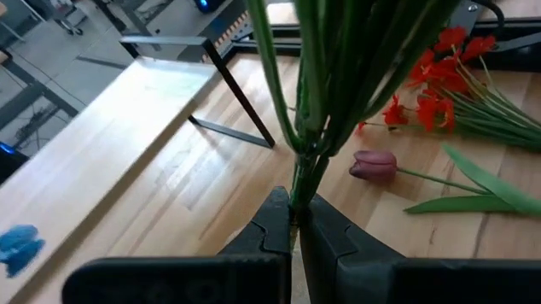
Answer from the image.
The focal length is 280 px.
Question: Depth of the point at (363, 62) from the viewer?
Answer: 2.6 inches, roughly.

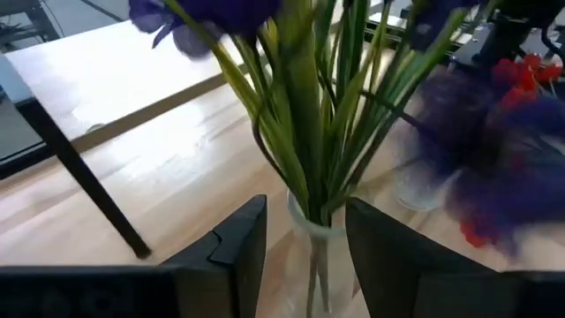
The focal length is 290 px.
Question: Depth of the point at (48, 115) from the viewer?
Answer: 6.6 inches, roughly.

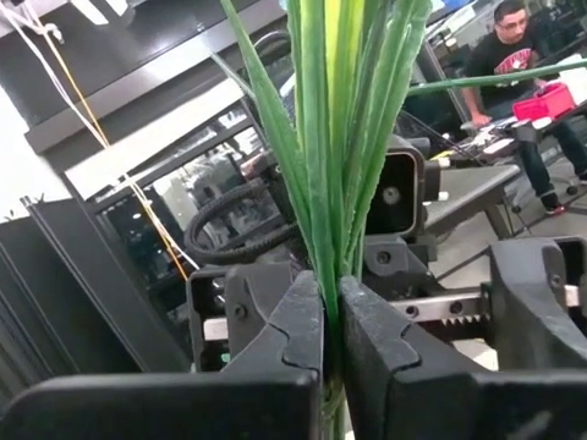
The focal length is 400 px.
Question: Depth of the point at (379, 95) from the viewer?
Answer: 3.9 inches, roughly.

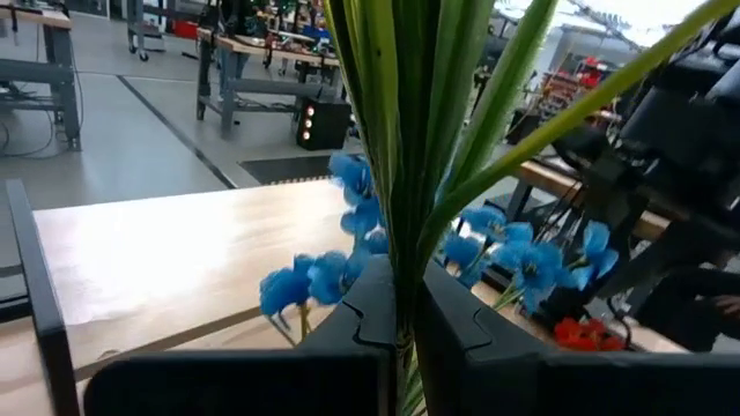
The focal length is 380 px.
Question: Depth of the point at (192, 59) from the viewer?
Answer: 222.0 inches, roughly.

